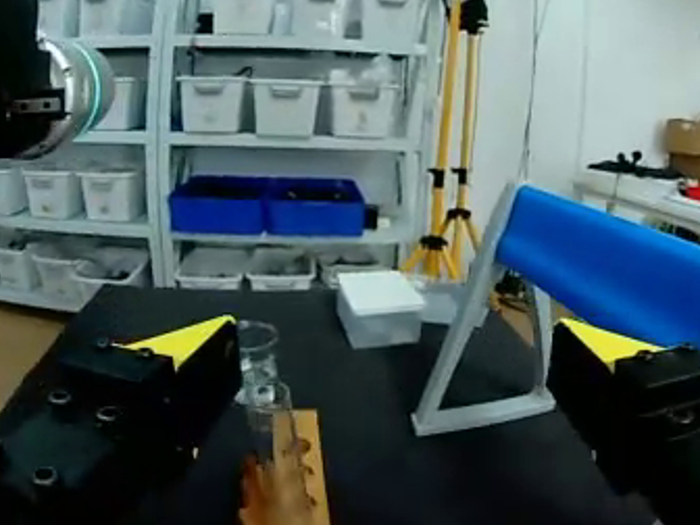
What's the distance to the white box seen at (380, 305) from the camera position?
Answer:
I'd estimate 60.7 cm.
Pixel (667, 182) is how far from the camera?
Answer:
173.0 cm, roughly.
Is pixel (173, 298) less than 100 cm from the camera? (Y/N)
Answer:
Y.
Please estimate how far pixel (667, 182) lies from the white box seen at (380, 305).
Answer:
Around 192.5 cm, point to point.
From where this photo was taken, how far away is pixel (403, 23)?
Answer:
I'd say 166.1 cm.
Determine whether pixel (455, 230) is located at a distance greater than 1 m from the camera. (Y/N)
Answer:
Y.
